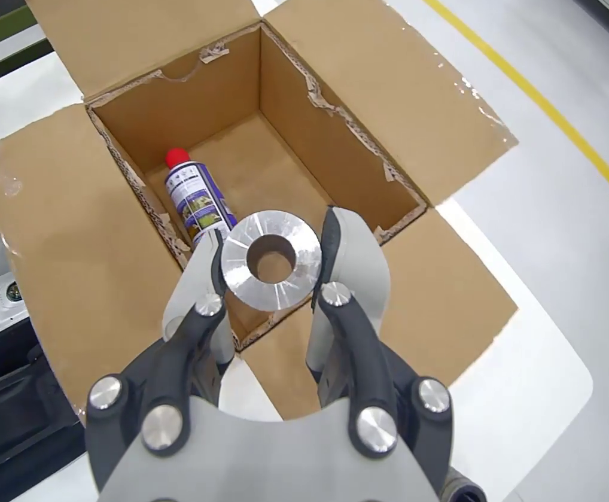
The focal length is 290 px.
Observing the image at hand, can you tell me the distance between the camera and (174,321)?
0.089 metres

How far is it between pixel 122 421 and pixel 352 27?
405mm

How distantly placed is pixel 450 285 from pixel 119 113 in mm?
393

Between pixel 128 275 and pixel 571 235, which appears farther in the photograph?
pixel 571 235

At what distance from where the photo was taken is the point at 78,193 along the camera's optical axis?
237 mm

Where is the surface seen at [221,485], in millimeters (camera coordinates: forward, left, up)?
(52, 15, -43)

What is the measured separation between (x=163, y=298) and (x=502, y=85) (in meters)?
1.892

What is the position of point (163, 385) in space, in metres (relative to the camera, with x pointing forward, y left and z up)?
(0.066, 0.033, -0.031)

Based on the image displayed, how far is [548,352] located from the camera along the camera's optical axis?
44.2cm

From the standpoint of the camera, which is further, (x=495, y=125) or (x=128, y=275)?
(x=495, y=125)

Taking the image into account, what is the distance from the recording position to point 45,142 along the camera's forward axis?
0.795ft

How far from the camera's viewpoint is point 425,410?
70mm

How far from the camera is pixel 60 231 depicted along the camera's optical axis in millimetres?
227

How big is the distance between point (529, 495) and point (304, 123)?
1.406 metres

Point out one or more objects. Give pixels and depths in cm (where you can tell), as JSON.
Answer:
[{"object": "white counter", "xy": [537, 358], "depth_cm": 43.8}, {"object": "thick metal ring", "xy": [298, 274]}, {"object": "cardboard box", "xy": [292, 83], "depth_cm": 34.4}, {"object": "spray can", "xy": [195, 203], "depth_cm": 34.7}]

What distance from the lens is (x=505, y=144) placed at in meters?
0.298

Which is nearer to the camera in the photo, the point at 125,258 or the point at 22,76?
the point at 125,258

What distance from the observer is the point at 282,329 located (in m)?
0.245
